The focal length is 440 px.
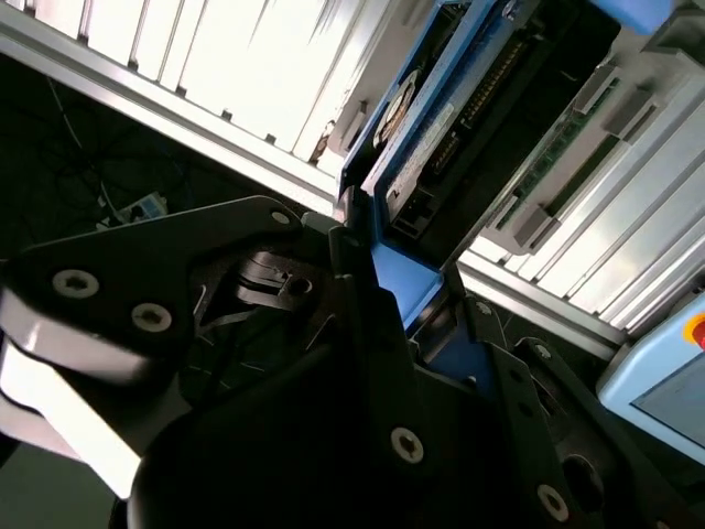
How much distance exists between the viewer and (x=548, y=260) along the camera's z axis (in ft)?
1.346

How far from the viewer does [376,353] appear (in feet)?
0.266

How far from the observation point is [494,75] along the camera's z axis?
0.118m

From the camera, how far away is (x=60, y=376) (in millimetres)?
65

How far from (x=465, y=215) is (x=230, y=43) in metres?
0.281

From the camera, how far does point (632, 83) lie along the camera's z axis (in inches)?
12.68

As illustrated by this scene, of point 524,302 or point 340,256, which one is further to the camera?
point 524,302

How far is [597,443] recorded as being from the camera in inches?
3.84

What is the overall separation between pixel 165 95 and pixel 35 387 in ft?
1.100

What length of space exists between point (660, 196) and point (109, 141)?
1.297m

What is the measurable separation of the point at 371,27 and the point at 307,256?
274 millimetres

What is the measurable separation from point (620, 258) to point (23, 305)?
1.495 ft

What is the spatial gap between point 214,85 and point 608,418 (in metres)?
0.346

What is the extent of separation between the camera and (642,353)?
415mm

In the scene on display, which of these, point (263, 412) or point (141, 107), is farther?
point (141, 107)

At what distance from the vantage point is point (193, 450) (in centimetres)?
5.8

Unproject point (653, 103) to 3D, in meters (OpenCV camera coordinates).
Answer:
(0.219, -0.115, 0.312)

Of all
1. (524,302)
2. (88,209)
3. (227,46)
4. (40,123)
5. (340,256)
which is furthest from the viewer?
(88,209)

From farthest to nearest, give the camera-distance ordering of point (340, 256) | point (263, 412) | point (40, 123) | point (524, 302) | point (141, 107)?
1. point (40, 123)
2. point (524, 302)
3. point (141, 107)
4. point (340, 256)
5. point (263, 412)

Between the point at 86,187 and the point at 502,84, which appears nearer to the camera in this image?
the point at 502,84

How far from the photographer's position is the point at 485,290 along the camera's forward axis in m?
0.427

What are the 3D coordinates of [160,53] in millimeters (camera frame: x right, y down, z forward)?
(-148, -162, 335)

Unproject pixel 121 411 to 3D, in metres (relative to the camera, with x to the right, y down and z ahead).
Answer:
(-0.034, 0.022, 0.065)
